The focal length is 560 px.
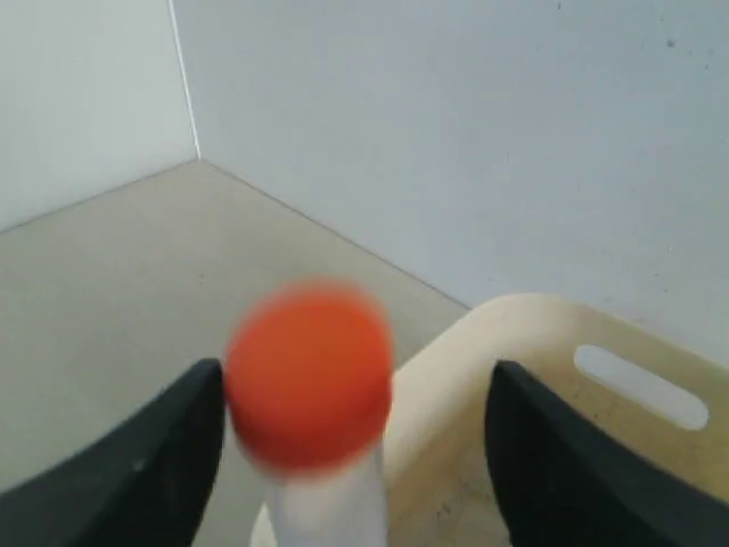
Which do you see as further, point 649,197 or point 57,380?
point 57,380

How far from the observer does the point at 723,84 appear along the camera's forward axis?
0.317 meters

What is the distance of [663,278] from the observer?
1.290 ft

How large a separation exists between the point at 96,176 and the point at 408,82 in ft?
1.476

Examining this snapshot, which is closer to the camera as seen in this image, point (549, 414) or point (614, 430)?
point (549, 414)

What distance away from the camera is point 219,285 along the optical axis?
58.9 cm

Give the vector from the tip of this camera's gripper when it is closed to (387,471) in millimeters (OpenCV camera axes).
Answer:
(15, 98, 210)

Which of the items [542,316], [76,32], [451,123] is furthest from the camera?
[76,32]

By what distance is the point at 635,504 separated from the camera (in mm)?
68

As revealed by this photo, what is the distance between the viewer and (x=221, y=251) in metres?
0.640

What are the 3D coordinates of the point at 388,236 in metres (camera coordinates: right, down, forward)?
(0.027, -0.013, 0.586)

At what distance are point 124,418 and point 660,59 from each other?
1.491 feet

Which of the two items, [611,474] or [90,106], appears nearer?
[611,474]

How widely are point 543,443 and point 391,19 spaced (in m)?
0.430

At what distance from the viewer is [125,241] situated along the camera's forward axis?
0.660 meters

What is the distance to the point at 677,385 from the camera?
319 mm

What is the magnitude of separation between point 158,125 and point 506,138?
49.7cm

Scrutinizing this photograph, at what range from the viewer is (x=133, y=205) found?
28.60 inches

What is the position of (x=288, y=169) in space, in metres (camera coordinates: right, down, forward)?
(-0.087, -0.095, 0.664)

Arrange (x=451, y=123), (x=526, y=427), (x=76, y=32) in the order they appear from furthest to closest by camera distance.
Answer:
(x=76, y=32)
(x=451, y=123)
(x=526, y=427)

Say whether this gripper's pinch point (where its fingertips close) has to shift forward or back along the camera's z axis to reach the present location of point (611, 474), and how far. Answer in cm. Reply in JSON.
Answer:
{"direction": "back", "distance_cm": 4.4}

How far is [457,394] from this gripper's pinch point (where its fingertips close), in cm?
25.4

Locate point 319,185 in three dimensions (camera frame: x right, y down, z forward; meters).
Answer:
(-0.049, -0.073, 0.634)

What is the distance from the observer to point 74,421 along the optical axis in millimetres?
449

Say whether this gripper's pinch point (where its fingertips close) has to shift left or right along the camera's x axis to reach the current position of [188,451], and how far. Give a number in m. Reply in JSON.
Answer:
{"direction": "left", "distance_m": 0.028}

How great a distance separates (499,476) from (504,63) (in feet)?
1.159

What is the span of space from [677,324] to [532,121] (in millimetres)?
177
